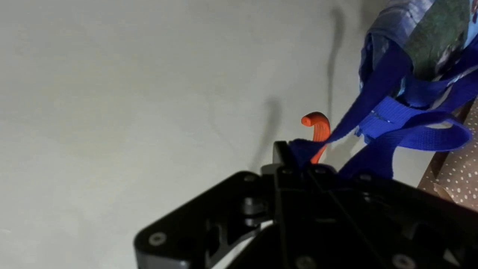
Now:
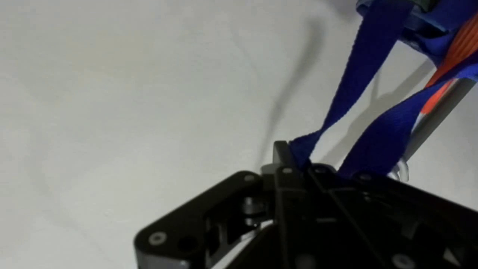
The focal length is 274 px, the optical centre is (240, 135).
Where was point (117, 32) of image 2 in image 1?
[129, 142]
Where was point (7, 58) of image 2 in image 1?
[61, 174]
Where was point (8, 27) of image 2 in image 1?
[60, 154]
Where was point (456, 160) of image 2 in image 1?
hidden
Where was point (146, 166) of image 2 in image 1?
hidden
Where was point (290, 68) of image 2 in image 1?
[256, 141]
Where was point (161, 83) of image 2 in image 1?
[162, 171]
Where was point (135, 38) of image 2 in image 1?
[142, 144]
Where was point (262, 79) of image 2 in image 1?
[235, 153]
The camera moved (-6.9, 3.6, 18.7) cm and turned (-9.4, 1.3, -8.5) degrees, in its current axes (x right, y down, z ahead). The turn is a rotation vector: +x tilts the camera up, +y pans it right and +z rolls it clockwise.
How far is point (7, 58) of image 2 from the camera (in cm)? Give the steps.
Match in image 1: (61, 174)
Lens distortion: small
Corrected for the turn = (61, 174) rotated by (9.4, -1.3, 8.5) degrees = (52, 102)
Parallax in x = 52 - 7 = 45 px
Pixels from centre = 52 - 240 = -188 px
Depth = (focal length * move right - pixels from centre * move ahead) / parallax = (274 * (-6.9) - (-188) * 18.7) / 45 = (-1890.6 - (-3515.6)) / 45 = 1625 / 45 = 36.1 cm
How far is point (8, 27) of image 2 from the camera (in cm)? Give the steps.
Match in image 1: (60, 154)
Lens distortion: small
Corrected for the turn = (60, 154) rotated by (9.4, -1.3, 8.5) degrees = (52, 81)
Parallax in y = 81 - 27 = 54 px
Pixels from centre = 81 - 135 = -54 px
Depth = (focal length * move down - pixels from centre * move ahead) / parallax = (274 * 3.6 - (-54) * 18.7) / 54 = (986.4 - (-1009.8)) / 54 = 1996.2 / 54 = 37.0 cm
